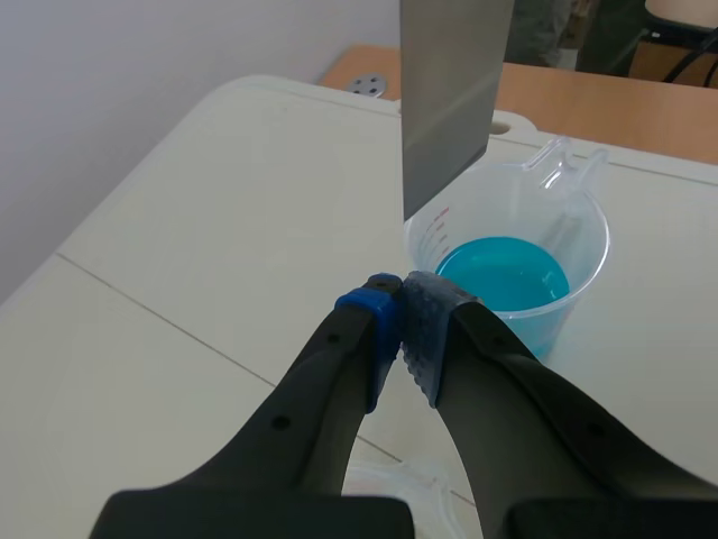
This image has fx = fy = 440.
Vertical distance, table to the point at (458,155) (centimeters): 15
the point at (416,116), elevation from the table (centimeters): 17
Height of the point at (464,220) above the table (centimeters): 5
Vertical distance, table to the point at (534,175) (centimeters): 8
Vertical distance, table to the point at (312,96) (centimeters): 0
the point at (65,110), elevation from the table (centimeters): 3
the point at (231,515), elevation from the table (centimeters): 22
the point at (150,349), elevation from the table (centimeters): 0
